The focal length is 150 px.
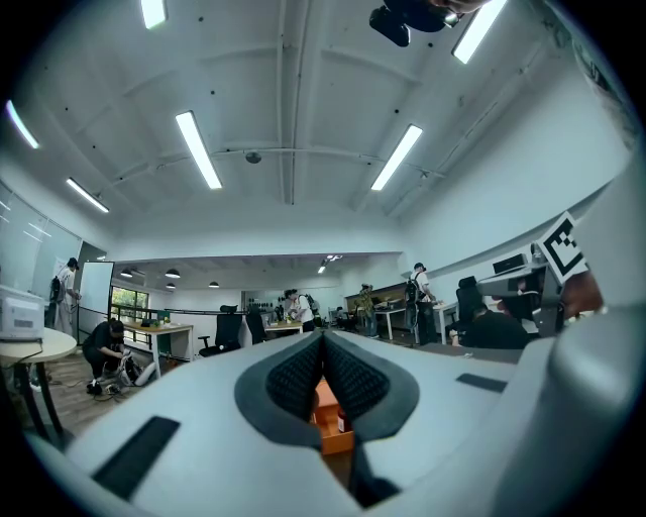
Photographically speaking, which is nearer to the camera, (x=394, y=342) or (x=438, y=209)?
(x=438, y=209)

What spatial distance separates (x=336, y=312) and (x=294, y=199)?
13.521 ft

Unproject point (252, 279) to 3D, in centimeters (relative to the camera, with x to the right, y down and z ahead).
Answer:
(-236.3, 73.9, 496.9)

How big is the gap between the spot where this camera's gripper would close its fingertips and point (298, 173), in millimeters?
3021

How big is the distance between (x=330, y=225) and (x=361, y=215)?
89.2cm

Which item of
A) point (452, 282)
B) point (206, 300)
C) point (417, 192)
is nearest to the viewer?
point (452, 282)

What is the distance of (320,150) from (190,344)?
12.766ft

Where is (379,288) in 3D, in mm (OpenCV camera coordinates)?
(2009, 1061, 5047)

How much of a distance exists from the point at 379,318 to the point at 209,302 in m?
5.905

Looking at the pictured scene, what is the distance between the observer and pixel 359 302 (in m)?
5.125

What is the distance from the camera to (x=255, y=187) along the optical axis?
297.1cm

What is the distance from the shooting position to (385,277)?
471.9 centimetres

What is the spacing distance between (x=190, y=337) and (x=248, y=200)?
3.117 metres

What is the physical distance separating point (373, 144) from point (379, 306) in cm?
416.6

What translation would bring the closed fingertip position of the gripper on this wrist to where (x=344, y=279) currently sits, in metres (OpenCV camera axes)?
(0.896, 0.773, 5.679)

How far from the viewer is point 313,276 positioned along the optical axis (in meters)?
5.582

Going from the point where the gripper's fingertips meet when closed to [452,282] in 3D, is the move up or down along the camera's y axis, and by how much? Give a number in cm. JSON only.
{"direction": "down", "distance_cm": 43.1}

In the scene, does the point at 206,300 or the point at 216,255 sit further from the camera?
the point at 206,300

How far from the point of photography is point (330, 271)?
18.894 feet

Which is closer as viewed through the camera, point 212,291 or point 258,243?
point 258,243

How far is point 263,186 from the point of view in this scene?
9.751 ft

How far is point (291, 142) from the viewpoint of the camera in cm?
198.7

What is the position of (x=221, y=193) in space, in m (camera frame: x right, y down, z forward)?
(-2.263, -1.468, 2.944)

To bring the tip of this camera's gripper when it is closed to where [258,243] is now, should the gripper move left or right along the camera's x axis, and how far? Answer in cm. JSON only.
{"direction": "left", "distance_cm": 129.1}

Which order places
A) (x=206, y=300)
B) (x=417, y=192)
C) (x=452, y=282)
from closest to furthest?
(x=452, y=282), (x=417, y=192), (x=206, y=300)

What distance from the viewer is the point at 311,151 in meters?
1.792

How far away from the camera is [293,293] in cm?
361.6
